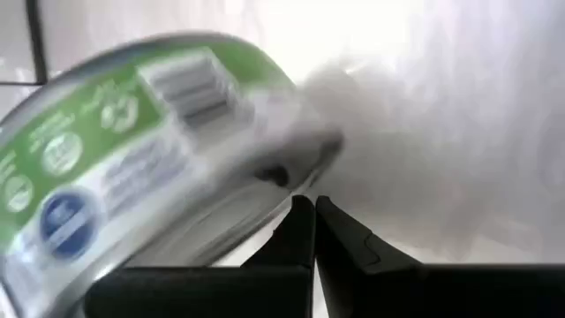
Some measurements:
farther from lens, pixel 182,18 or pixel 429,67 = pixel 182,18
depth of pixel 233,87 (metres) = 0.077
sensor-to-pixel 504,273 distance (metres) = 0.035
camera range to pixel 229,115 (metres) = 0.073
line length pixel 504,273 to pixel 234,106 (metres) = 0.063
